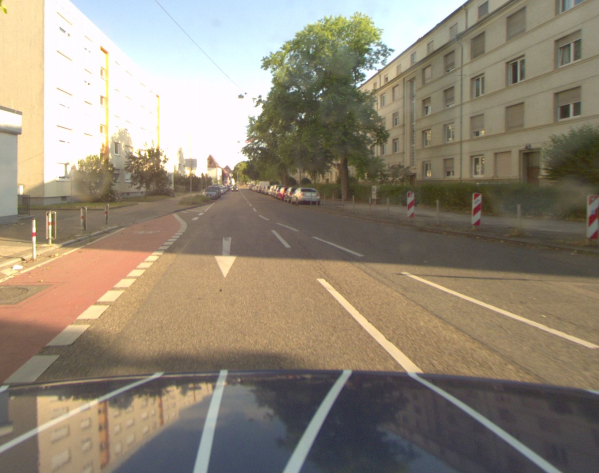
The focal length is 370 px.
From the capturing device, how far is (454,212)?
20731 mm

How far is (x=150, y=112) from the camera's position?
43707mm

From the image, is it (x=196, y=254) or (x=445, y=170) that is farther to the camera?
(x=445, y=170)

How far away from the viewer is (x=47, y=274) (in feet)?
21.7

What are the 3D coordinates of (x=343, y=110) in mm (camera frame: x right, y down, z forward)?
(3408, -10670, 31256)

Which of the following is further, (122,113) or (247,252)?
(122,113)

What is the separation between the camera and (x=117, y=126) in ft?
112

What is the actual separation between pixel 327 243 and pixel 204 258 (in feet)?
12.0

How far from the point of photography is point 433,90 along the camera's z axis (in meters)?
35.5

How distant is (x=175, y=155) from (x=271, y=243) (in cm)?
5343

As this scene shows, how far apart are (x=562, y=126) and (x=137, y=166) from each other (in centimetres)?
3242

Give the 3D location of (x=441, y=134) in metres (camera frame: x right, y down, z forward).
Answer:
(12.07, -9.26, 34.93)

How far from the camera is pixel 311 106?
104ft

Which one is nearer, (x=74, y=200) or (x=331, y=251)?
(x=331, y=251)

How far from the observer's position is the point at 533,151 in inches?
1000

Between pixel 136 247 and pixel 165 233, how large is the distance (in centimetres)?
299

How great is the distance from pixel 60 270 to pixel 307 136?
26561 mm

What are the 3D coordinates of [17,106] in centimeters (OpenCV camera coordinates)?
(-1923, -870, 2073)

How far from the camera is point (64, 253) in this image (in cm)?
880

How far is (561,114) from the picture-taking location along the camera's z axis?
2362 cm

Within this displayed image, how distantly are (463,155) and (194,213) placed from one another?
22.4m

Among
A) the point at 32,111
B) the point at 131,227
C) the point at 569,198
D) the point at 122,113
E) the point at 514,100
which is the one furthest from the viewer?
the point at 122,113

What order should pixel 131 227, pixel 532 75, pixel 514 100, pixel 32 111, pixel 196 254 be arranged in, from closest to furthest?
1. pixel 196 254
2. pixel 131 227
3. pixel 32 111
4. pixel 532 75
5. pixel 514 100
